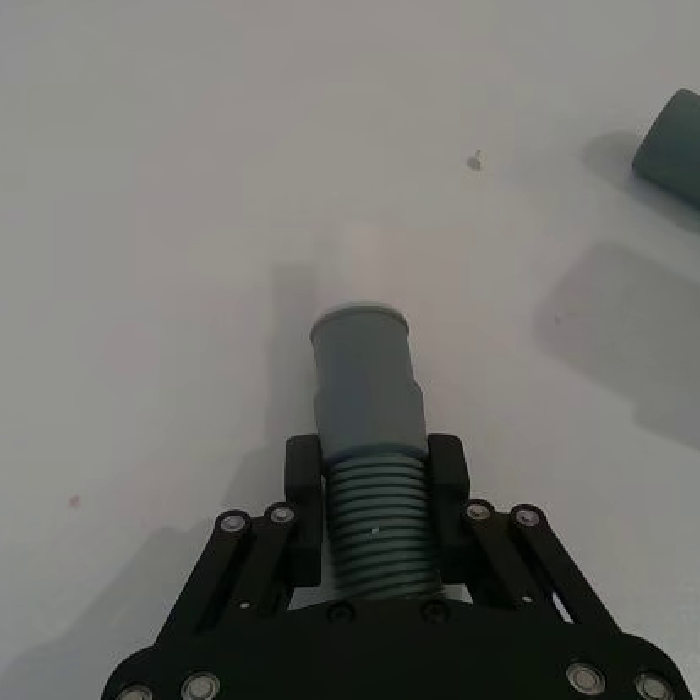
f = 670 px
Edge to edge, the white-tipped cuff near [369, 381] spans 24 mm.
